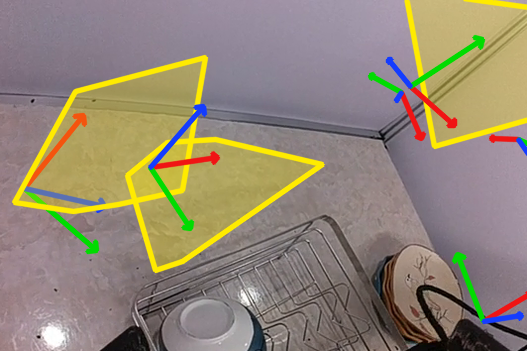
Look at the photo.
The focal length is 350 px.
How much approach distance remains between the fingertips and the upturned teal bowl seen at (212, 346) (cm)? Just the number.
12.4
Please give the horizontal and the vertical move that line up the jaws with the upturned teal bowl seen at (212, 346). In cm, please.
left by 7.4, down by 17.7
